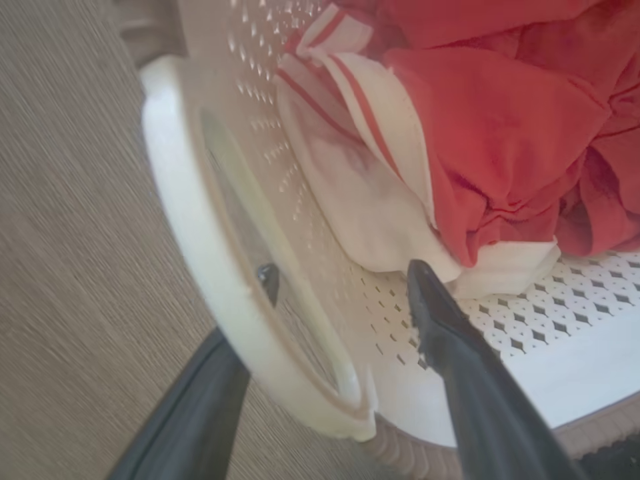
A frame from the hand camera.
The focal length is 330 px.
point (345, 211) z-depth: 158 mm
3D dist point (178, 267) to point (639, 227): 298 mm
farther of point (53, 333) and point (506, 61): Point (53, 333)
